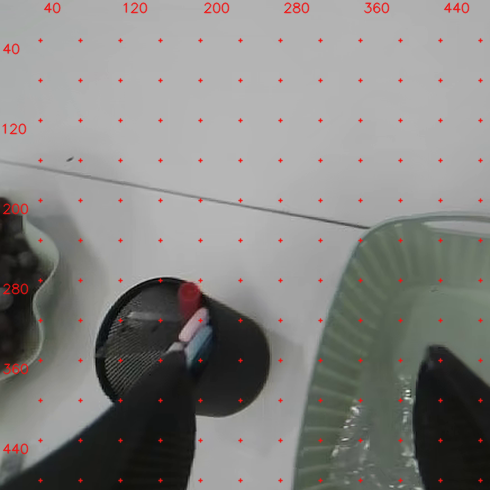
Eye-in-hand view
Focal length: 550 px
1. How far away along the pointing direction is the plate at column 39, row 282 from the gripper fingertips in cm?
32.2
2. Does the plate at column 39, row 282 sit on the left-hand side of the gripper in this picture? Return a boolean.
True
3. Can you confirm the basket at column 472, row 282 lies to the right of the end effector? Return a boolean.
True
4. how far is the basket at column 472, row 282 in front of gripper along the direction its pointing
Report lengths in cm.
24.0
